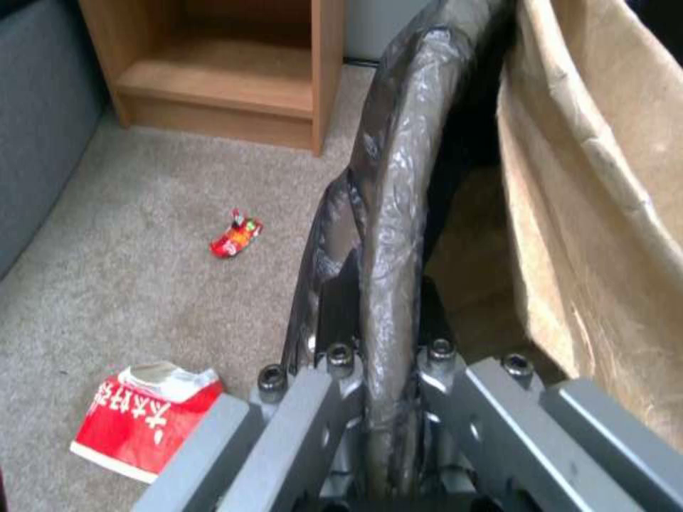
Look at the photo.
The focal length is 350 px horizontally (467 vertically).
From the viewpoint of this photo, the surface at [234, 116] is 26.2 inches away.
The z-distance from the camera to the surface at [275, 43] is 30.5 inches.
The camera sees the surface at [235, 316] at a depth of 18.0 inches.
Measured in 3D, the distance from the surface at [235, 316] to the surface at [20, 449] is 9.3 inches.
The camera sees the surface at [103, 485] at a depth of 13.9 inches.
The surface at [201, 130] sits 26.9 inches from the camera.
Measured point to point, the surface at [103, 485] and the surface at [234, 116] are 19.3 inches apart.
